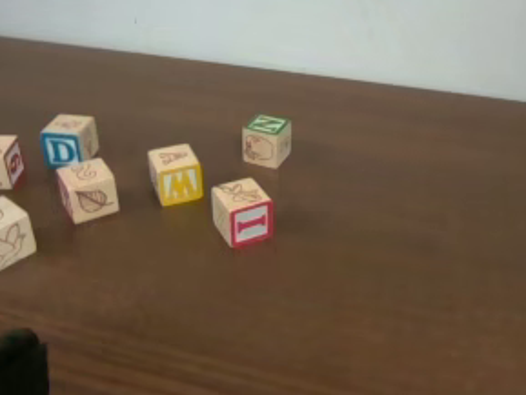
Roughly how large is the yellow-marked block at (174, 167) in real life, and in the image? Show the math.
Physical span: about 4.1 cm
Endpoints: (171, 146), (181, 203)
Apparent span = sqrt((181 - 171)^2 + (203 - 146)^2) = 58 px
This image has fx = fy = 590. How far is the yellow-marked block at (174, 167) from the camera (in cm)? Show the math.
Depth = focal length * physical span / apparent span = 590 * 4.1 / 58 = 41.7 cm
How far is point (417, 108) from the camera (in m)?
0.581
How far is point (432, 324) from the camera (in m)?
0.335
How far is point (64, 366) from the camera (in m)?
0.296
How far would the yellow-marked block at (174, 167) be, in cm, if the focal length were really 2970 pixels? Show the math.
Depth = focal length * physical span / apparent span = 2970 * 4.1 / 58 = 209.9 cm
